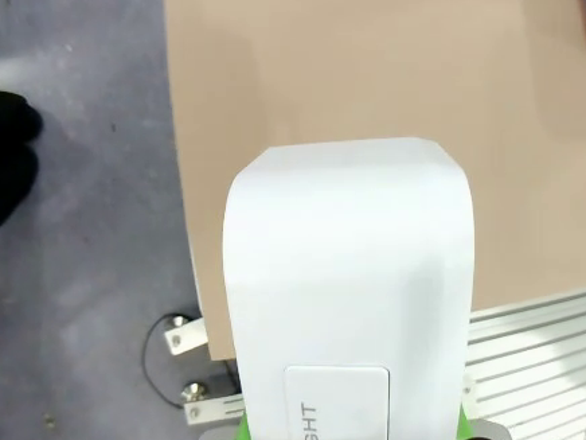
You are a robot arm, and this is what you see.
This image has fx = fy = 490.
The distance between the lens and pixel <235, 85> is 40 cm.
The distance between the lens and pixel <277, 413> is 9 cm.
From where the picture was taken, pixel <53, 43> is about 119 cm away.
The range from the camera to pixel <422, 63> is 43 cm.
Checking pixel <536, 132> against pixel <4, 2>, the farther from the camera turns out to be pixel <4, 2>.
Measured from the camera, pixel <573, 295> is 63 cm away.
